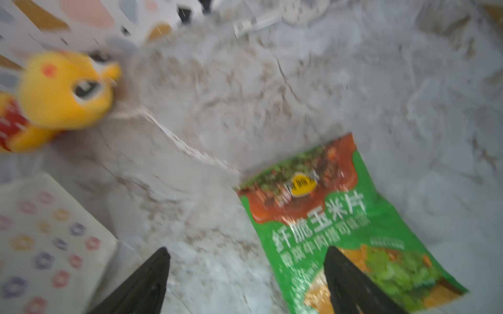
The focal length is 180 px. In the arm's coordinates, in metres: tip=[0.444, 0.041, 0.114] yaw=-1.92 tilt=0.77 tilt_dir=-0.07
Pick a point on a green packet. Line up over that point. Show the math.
Green packet: pixel (315, 205)
Where the gripper would land: (266, 235)
Offset right in the picture: about 0.045 m
Offset up in the picture: about 0.025 m
Picture right, in the arm's axes = (cos(yaw), sin(yaw)) = (cos(-1.92), sin(-1.92)) = (-0.342, -0.940)
Picture up, in the arm's axes = (-sin(yaw), cos(yaw)) = (0.940, -0.342)
Move = offset right * picture right + offset up * picture up = 0.045 * (-0.342, -0.940) + 0.025 * (0.940, -0.342) = (0.008, -0.051) m
New position = tip + move = (0.444, 0.041) + (0.008, -0.051) = (0.452, -0.010) m
Length of the move = sqrt(0.008^2 + (-0.051)^2) = 0.052 m
Already lined up (within 0.02 m)? 0.052 >= 0.02, so no
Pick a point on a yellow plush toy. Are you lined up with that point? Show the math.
Yellow plush toy: pixel (65, 97)
Where the gripper would land: (266, 235)
Offset right in the picture: about -0.238 m
Offset up in the picture: about 0.146 m
Picture right, in the arm's axes = (cos(yaw), sin(yaw)) = (cos(-1.92), sin(-1.92)) = (-0.342, -0.940)
Picture up, in the arm's axes = (-sin(yaw), cos(yaw)) = (0.940, -0.342)
Move = offset right * picture right + offset up * picture up = -0.238 * (-0.342, -0.940) + 0.146 * (0.940, -0.342) = (0.219, 0.174) m
New position = tip + move = (0.444, 0.041) + (0.219, 0.174) = (0.663, 0.215) m
Length of the move = sqrt(0.219^2 + 0.174^2) = 0.280 m
Lined up (within 0.02 m)? 0.280 >= 0.02, so no
